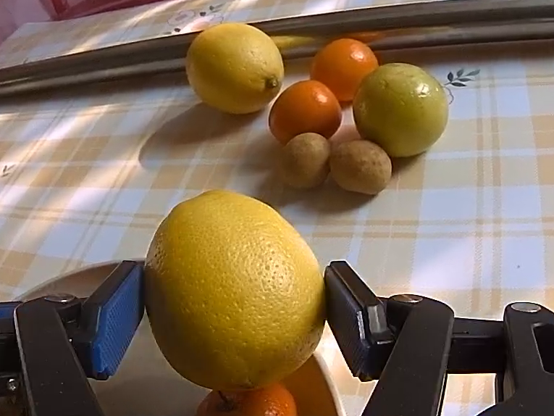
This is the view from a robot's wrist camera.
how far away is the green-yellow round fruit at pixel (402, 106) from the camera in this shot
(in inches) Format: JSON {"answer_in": 9.6}
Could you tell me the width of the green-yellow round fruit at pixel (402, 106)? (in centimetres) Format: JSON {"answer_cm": 4.6}
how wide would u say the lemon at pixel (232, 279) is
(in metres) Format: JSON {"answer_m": 0.044}
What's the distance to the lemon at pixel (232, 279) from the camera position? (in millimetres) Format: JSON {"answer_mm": 122}
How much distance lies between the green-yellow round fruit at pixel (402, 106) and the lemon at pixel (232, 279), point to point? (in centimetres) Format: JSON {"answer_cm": 15.3}
